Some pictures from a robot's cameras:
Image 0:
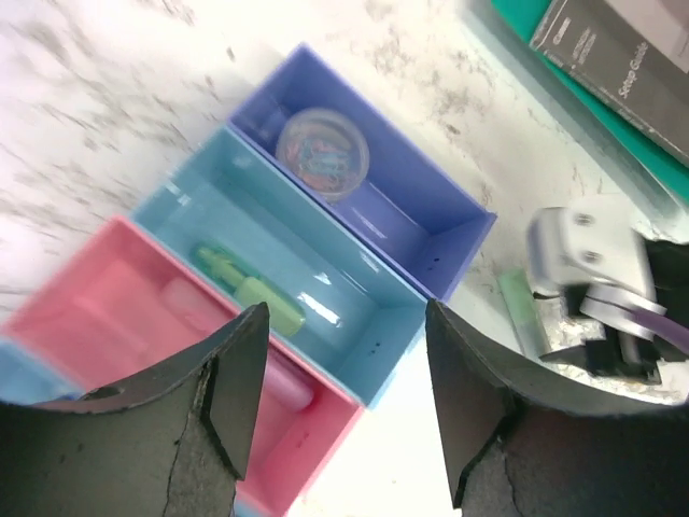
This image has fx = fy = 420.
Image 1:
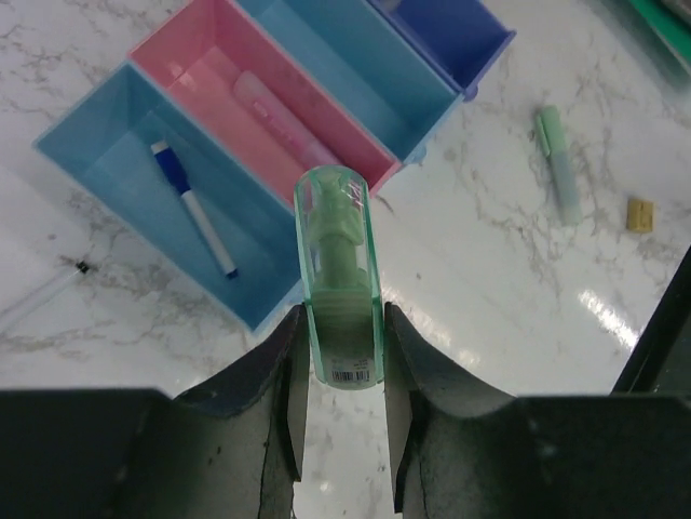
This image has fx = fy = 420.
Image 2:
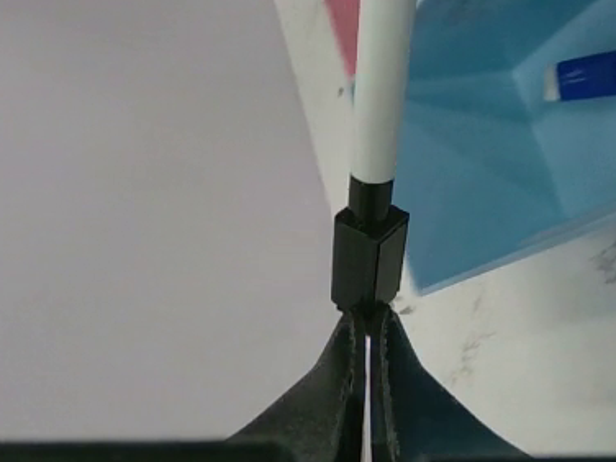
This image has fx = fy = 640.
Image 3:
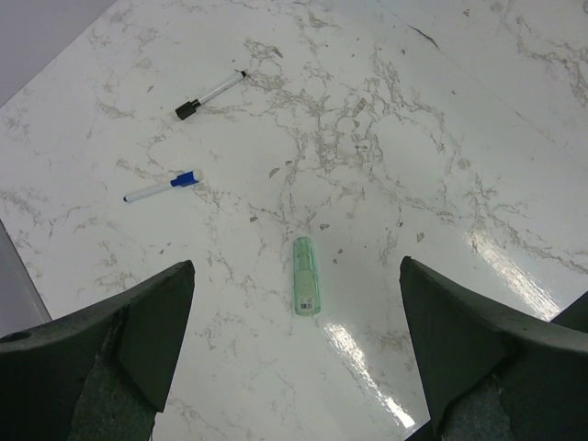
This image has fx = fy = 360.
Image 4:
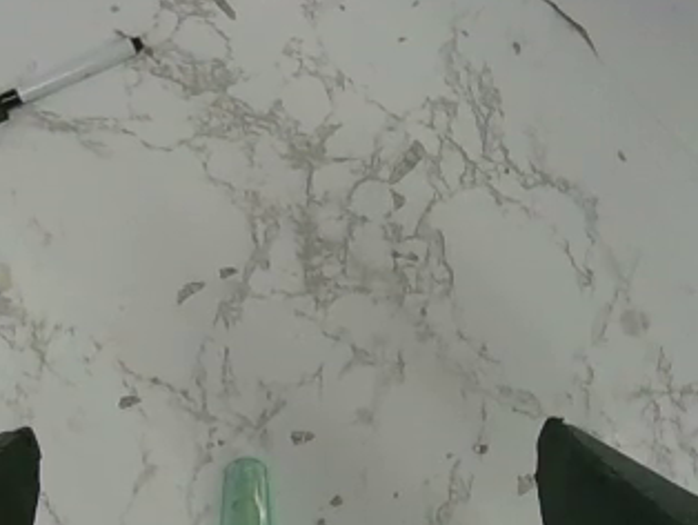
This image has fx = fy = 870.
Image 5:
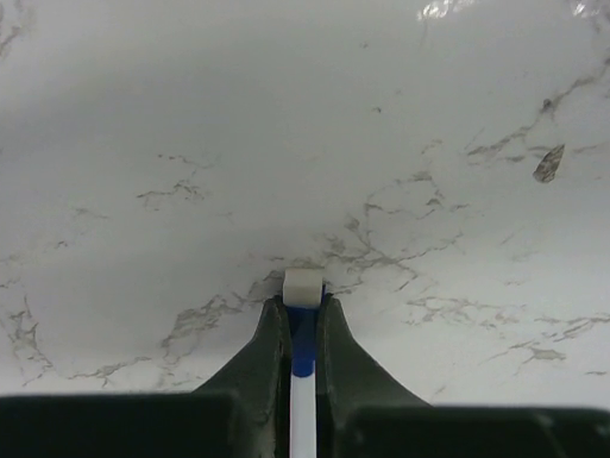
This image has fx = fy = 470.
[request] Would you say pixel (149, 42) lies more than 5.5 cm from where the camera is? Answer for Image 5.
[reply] yes
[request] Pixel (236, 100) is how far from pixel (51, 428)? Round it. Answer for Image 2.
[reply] ~23 cm
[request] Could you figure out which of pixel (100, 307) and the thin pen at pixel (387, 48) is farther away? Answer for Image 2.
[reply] pixel (100, 307)
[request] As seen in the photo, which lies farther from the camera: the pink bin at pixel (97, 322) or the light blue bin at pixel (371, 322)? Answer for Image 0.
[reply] the light blue bin
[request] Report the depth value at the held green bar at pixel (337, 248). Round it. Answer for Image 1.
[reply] ~13 cm
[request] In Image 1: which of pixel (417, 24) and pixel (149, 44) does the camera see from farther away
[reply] pixel (417, 24)
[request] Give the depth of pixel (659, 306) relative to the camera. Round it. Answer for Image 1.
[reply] ~45 cm
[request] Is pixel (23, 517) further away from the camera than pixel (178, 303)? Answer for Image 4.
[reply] no
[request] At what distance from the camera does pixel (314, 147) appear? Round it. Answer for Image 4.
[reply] ~45 cm
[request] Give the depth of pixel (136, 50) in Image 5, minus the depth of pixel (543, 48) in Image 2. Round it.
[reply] -11 cm
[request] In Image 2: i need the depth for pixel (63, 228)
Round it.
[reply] ~39 cm
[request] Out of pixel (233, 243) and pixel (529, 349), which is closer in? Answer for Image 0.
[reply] pixel (233, 243)
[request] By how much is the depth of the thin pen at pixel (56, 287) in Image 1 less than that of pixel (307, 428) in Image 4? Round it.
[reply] 11 cm
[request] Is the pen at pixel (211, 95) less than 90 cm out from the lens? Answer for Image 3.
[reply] yes
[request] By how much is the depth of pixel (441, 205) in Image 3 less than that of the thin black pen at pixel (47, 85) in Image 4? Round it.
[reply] 8 cm
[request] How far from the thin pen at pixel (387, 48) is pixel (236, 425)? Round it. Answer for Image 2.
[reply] ~31 cm
